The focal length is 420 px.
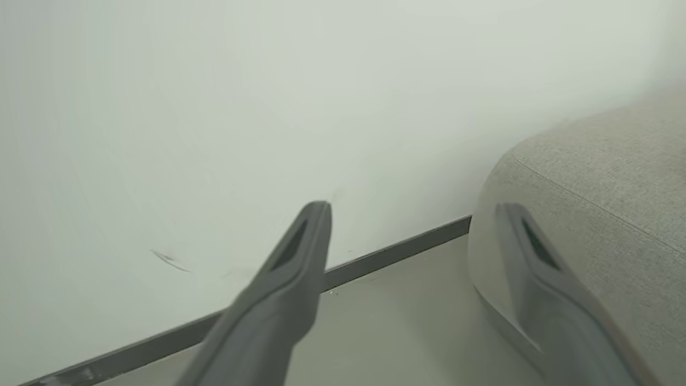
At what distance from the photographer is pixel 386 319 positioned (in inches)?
29.75

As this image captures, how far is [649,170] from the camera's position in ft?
1.346

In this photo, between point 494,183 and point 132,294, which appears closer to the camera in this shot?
point 494,183

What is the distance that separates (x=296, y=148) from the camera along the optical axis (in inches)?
26.90

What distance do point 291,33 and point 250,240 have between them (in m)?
0.339

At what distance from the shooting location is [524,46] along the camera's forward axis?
748 mm

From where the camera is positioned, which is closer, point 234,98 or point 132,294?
point 234,98

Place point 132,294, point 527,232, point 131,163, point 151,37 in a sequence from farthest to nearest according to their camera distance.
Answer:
point 132,294
point 131,163
point 151,37
point 527,232

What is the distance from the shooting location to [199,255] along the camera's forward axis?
2.314 feet

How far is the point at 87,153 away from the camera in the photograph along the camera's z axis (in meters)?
0.582

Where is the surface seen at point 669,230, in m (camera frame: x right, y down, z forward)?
(0.317, 0.038, 0.353)

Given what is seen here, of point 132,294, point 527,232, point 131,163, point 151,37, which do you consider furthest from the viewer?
point 132,294

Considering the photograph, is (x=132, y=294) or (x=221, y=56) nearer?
(x=221, y=56)

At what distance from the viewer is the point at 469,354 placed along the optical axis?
67.2 cm

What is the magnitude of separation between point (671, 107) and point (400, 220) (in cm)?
51.4

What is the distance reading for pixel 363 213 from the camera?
31.21 inches

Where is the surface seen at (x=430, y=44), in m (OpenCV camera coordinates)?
(0.147, -0.251, 0.680)

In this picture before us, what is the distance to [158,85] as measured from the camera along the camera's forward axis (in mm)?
576

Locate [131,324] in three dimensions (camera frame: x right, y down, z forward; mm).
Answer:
(-327, 206, 714)

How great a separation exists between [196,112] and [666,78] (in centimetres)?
114.2

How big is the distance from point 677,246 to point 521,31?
1.741ft

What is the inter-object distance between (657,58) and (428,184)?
70.9 centimetres

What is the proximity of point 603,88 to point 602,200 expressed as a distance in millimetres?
636
